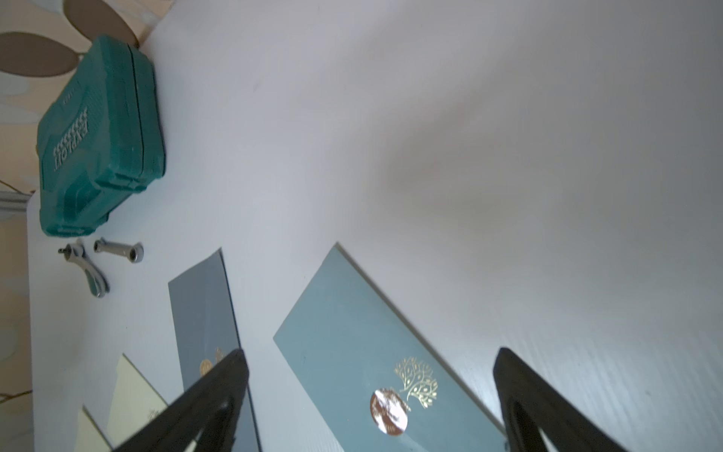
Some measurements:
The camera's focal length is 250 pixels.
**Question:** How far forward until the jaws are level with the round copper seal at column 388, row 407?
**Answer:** The round copper seal at column 388, row 407: 49 mm.

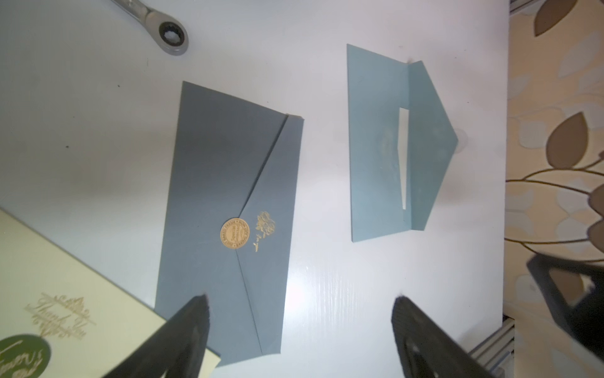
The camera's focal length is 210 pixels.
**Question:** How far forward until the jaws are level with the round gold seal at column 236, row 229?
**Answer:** The round gold seal at column 236, row 229: 90 mm.

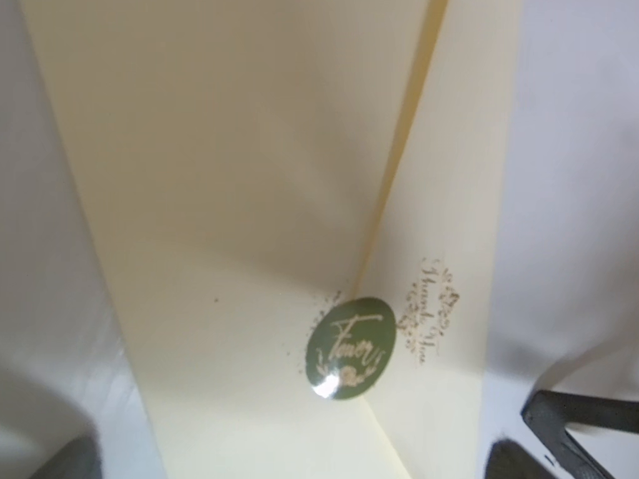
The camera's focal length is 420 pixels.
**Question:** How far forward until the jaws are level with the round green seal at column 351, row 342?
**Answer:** The round green seal at column 351, row 342: 31 mm.

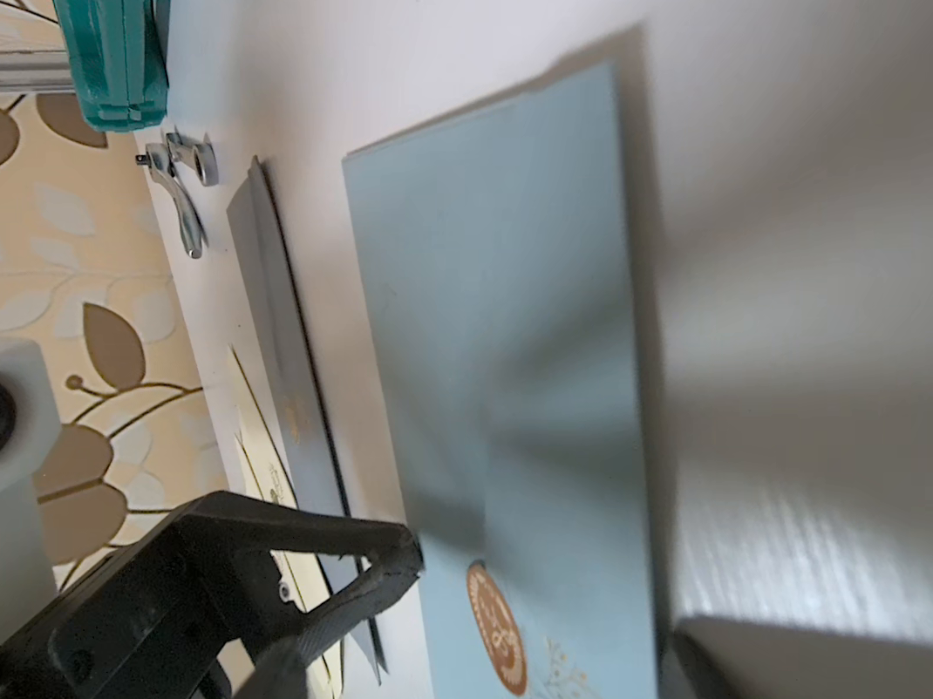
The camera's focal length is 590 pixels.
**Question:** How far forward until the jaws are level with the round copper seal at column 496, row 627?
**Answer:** The round copper seal at column 496, row 627: 41 mm.

